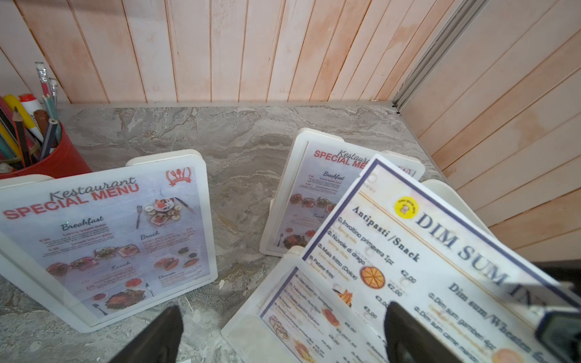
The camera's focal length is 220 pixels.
Q: Depth to pixel (113, 151), please. Roughly is fine.
A: Close to 0.39m.
Q: Depth to pixel (295, 63), please. Roughly is fine.
A: Close to 0.55m.
Q: Depth to pixel (205, 303), please. Roughly is fine.
A: Close to 0.32m.
Q: Depth to pixel (49, 300), please. Roughly is fine.
A: Close to 0.20m.
Q: Depth to pixel (372, 87), please. Roughly is fine.
A: Close to 0.71m.
Q: Depth to pixel (276, 24), please. Roughly is fine.
A: Close to 0.47m.
